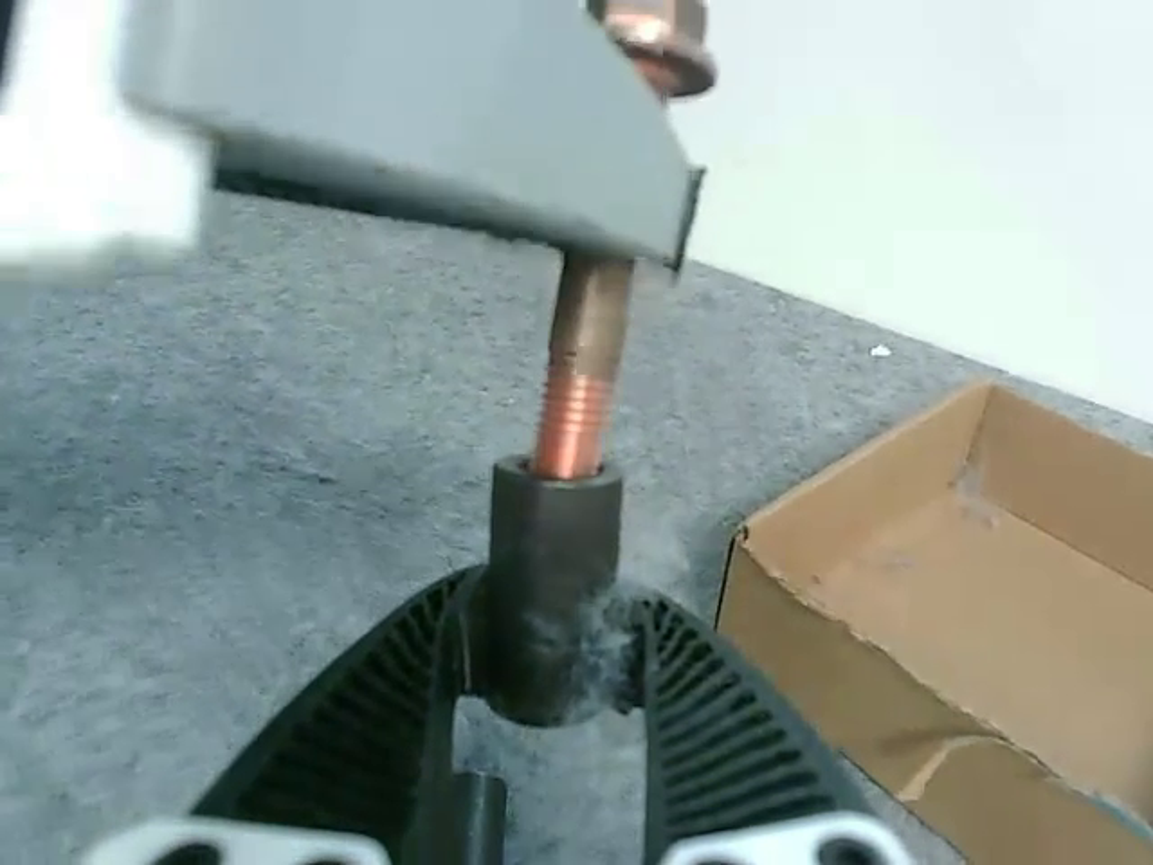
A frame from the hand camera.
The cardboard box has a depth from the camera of 29.4 centimeters.
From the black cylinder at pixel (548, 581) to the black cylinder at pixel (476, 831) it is 12.5 centimeters.
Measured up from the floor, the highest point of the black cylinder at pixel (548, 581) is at 14.5 centimeters.
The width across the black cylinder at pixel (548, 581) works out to 1.9 centimeters.
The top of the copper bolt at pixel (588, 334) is 16.7 centimeters above the floor.
